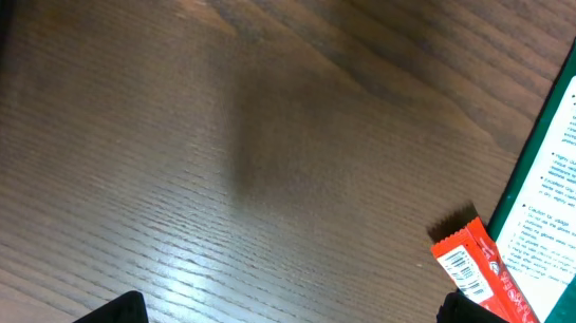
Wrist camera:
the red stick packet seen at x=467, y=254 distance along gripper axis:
0.085 m.
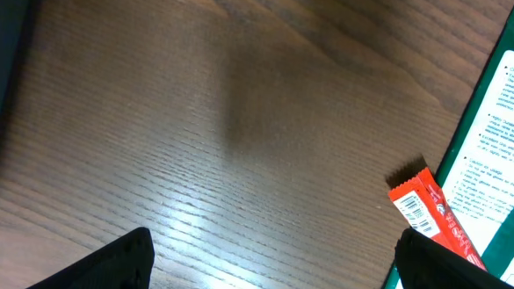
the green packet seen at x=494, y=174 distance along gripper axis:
0.096 m.
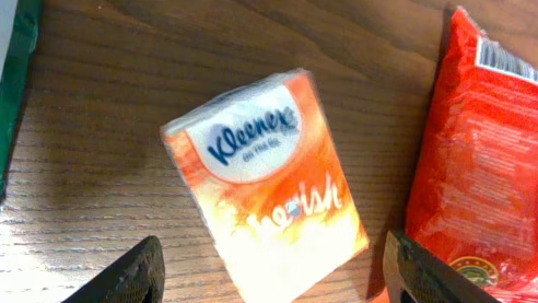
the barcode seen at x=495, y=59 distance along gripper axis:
0.110 m.
